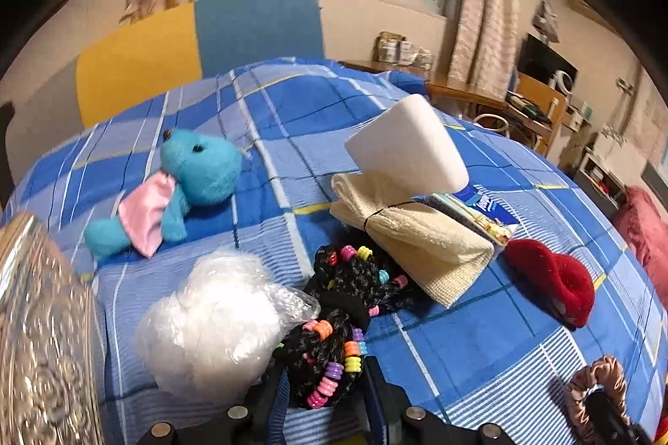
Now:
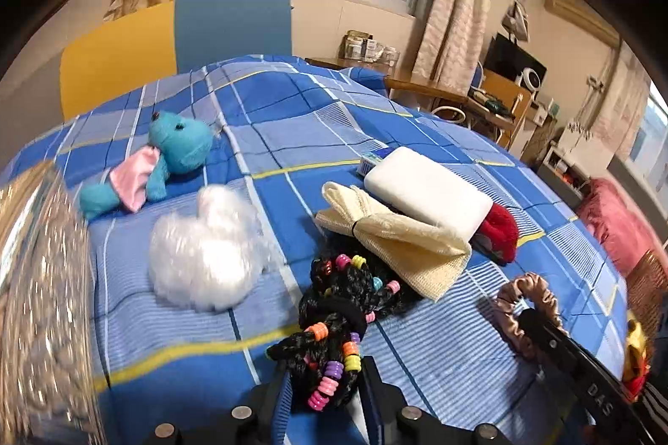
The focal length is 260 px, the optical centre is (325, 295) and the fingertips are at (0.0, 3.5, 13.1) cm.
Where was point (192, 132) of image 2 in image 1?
[214, 156]
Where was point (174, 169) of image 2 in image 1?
[195, 202]
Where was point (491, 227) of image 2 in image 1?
[567, 291]
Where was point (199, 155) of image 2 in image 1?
[224, 186]
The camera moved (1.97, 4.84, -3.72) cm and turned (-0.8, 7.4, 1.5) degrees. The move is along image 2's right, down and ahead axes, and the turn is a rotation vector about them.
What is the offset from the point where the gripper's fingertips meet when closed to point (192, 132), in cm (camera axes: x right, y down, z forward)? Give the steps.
Match in image 1: (214, 156)
Lens distortion: too large to triangulate
Depth ≈ 18.4 cm
Right of the camera ≈ -12.4 cm
Down from the camera ≈ -15.2 cm
From the fingertips = (right, down, depth) − fingertips = (-12.4, -15.2, 18.4) − (0.0, 3.5, 13.1) = (-12.4, -18.7, 5.3) cm
Between the fingers? no
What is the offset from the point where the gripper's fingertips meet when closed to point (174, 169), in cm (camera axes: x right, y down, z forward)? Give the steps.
Match in image 1: (195, 202)
Lens distortion: too large to triangulate
Depth ≈ 19.4 cm
Right of the camera ≈ -14.2 cm
Down from the camera ≈ -11.8 cm
From the fingertips = (right, down, depth) − fingertips = (-14.2, -11.8, 19.4) − (0.0, 3.5, 13.1) = (-14.2, -15.3, 6.3) cm
Between the fingers? no
